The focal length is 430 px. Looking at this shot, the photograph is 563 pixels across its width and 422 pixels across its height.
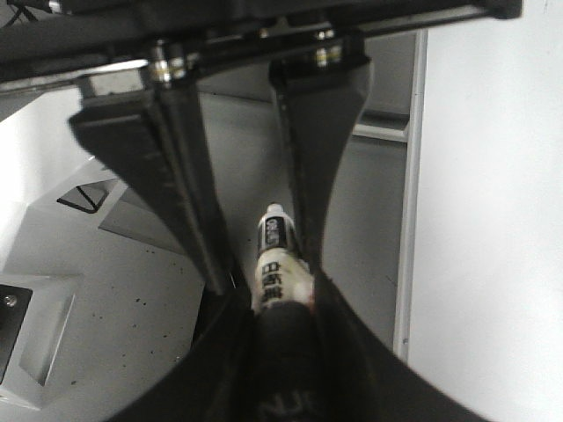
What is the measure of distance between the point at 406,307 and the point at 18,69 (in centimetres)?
39.0

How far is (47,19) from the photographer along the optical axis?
9.9cm

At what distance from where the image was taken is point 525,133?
378 mm

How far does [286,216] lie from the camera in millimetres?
180

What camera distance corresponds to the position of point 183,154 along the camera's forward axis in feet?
0.39

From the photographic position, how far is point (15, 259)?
1.493ft

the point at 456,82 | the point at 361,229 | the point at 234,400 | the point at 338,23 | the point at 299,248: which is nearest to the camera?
the point at 234,400

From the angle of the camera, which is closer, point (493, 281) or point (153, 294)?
point (493, 281)

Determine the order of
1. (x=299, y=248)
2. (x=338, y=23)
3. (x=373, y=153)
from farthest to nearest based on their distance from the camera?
(x=373, y=153) → (x=299, y=248) → (x=338, y=23)

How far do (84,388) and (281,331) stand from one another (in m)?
0.57

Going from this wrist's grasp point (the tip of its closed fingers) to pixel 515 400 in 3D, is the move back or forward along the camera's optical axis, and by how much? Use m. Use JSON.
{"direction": "forward", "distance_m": 0.196}

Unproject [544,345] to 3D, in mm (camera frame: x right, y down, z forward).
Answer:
(187, 103, 309)

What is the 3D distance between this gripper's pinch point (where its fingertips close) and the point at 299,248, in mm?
43

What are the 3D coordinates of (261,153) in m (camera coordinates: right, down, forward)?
(-0.049, -0.138, 1.255)

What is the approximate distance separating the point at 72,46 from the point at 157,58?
0.02 meters

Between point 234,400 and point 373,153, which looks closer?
point 234,400

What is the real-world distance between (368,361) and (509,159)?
36.6cm

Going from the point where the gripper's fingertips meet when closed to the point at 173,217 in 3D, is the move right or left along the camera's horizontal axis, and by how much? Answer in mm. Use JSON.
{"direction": "left", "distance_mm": 35}

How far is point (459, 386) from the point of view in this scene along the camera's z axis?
0.35 metres

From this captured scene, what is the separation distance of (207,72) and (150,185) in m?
0.04

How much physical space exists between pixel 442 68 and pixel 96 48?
47.2 cm

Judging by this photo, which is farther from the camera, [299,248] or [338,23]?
[299,248]

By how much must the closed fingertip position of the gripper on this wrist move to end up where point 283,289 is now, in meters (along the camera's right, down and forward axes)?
(-0.002, -0.006, 0.008)

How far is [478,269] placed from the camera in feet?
1.23

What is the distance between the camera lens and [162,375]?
2.457 ft

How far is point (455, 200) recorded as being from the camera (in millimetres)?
419

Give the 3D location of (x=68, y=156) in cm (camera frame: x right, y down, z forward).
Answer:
(-21.6, -4.5, 44.8)
